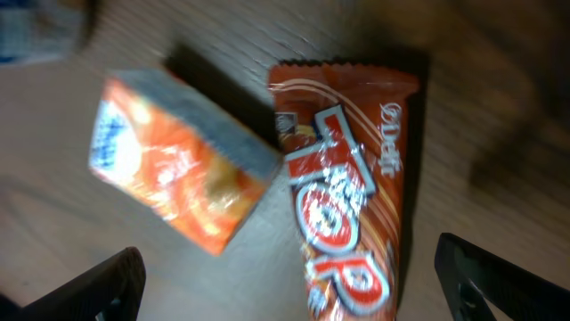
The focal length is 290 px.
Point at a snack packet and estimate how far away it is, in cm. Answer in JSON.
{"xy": [176, 152], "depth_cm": 11.0}
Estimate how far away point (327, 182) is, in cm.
10.6
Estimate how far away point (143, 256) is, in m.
0.194
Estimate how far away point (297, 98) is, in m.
0.104
